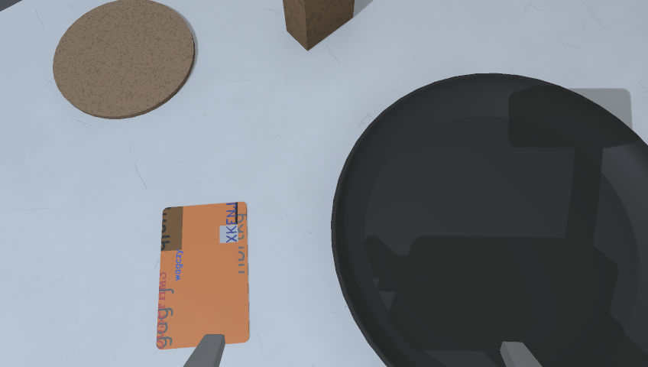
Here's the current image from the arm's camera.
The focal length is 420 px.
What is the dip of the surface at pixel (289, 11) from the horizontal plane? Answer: 90 degrees
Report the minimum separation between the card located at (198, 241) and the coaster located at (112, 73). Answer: 73 mm
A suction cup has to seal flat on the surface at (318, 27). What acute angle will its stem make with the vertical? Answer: 90 degrees
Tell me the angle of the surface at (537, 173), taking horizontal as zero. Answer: 0 degrees
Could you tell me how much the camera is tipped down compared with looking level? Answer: 71 degrees
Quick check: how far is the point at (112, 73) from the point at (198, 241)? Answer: 141 mm
